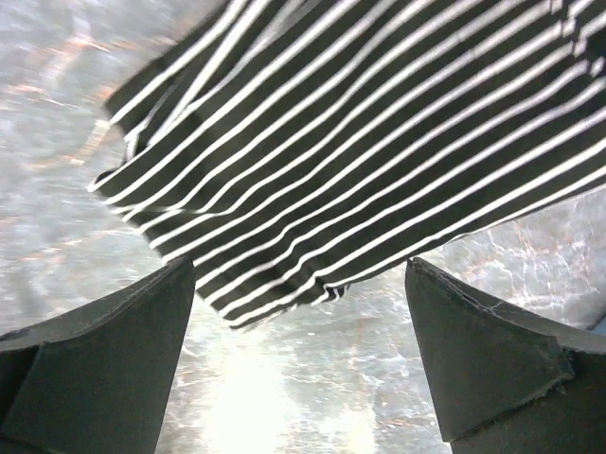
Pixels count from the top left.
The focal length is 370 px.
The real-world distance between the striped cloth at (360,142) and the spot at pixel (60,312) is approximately 8.9 inches.
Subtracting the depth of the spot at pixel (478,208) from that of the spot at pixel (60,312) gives 2.3 inches.
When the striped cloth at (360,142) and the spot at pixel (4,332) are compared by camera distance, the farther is the spot at pixel (4,332).
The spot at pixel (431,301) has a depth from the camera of 4.8 inches.
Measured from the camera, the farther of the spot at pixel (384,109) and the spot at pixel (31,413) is the spot at pixel (384,109).
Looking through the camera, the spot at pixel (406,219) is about 7.7 inches away.
